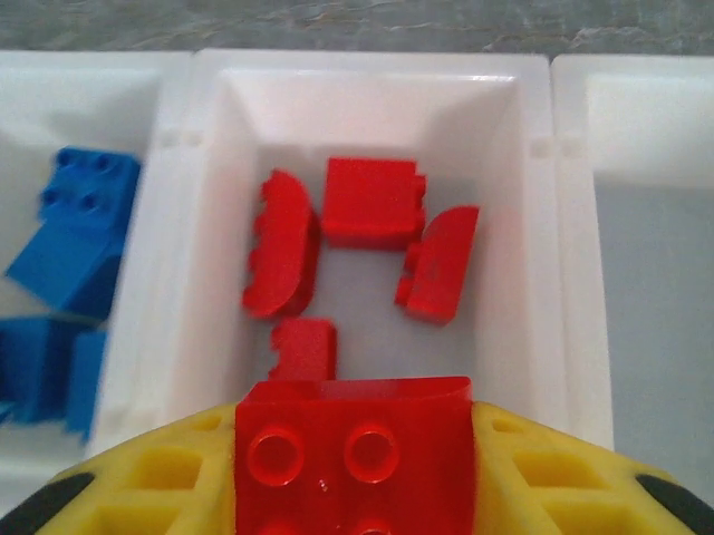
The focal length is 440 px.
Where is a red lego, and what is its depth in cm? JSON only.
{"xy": [437, 261], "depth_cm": 17.3}
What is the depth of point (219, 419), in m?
0.083
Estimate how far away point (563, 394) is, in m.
0.116
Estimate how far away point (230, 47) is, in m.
0.247
